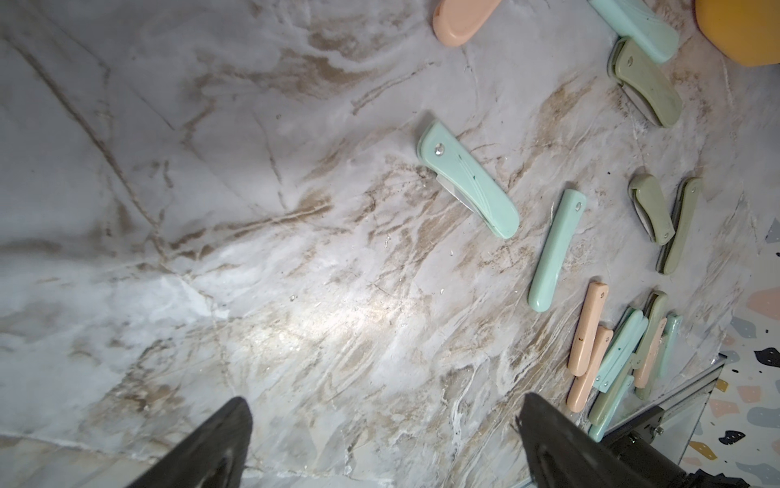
Operator: Give me the fingertip distance to the mint knife at column 469, row 179.
[1] 48 centimeters
[2] 13 centimeters
[3] 25 centimeters
Robot: 2
